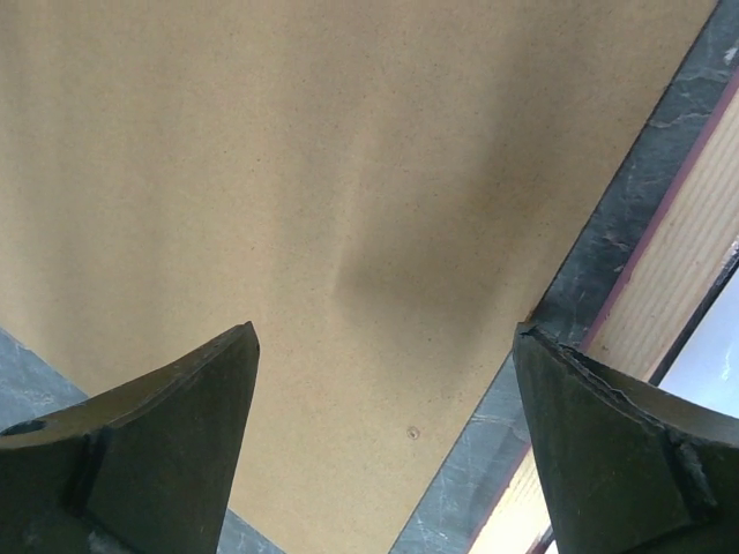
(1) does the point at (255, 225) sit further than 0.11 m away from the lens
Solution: yes
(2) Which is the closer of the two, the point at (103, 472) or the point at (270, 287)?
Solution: point at (103, 472)
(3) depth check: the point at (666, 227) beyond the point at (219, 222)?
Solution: no
